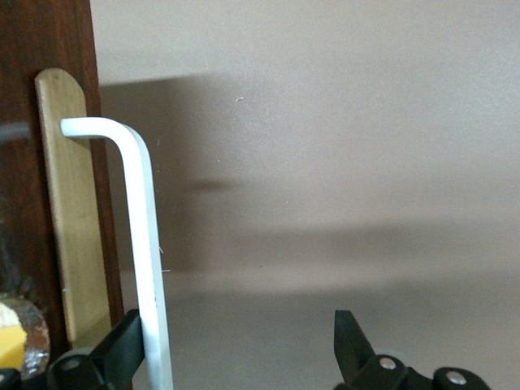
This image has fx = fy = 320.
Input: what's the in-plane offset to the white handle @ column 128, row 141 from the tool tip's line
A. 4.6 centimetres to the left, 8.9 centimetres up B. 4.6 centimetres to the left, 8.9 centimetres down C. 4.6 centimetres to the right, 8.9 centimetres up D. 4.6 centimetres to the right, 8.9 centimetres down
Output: A.
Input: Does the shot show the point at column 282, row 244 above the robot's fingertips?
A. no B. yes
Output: B.
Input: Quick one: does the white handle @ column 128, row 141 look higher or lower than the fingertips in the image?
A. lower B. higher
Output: B.
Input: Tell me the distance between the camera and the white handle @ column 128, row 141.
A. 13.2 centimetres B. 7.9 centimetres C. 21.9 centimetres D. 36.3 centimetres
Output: A.
